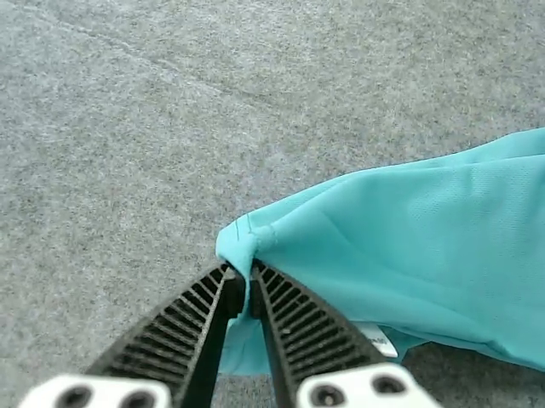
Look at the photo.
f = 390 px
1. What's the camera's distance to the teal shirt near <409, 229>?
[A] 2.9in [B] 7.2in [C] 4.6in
B
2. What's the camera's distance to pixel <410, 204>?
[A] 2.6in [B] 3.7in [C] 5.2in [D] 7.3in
D
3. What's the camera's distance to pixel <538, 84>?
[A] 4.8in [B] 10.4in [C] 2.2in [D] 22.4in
B
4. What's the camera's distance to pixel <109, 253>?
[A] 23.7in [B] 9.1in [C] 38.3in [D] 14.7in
B
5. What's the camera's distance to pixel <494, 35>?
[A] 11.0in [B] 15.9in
A
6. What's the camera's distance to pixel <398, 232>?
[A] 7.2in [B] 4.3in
A
